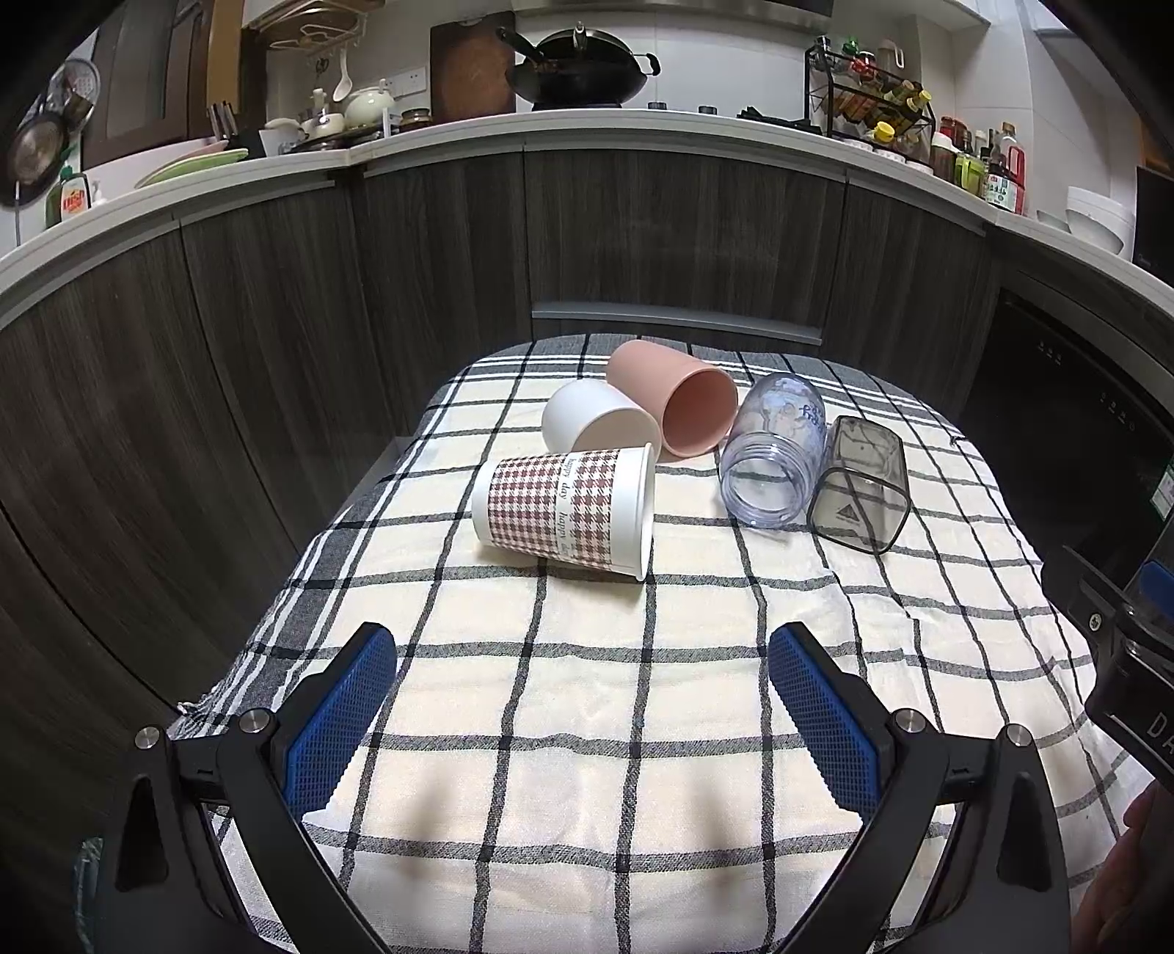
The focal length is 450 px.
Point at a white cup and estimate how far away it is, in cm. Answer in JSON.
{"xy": [596, 428], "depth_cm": 27.0}
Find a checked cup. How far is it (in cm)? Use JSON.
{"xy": [565, 511], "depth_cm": 22.3}
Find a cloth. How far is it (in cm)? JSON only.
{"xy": [587, 734], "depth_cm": 18.1}
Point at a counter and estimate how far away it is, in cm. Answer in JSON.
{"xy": [587, 124], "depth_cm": 57.5}
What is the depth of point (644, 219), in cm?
70.0
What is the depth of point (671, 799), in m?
0.156
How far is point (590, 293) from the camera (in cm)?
81.3
